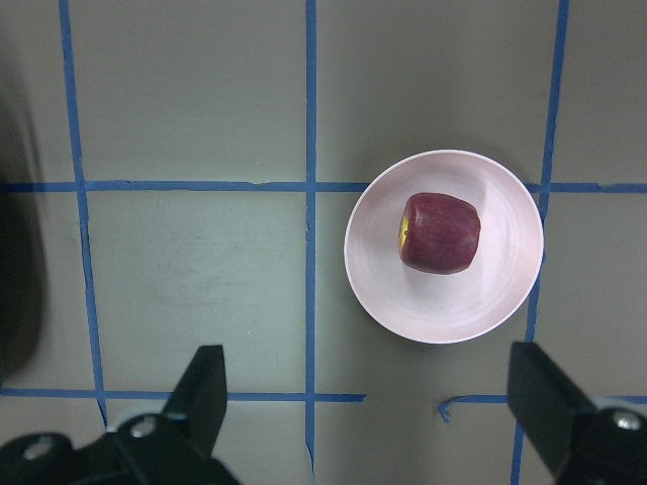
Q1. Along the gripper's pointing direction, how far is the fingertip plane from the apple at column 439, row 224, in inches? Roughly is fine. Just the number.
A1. 10

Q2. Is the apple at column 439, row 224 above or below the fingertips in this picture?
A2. Above

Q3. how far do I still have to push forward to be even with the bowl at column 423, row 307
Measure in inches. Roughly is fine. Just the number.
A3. 13

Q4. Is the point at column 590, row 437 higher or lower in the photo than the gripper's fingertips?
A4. Lower

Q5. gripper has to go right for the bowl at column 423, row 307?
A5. Yes

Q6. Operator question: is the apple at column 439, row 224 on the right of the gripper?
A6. Yes

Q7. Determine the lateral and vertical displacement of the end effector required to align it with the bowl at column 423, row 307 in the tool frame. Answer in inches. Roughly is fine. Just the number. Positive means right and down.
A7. [3, 4]

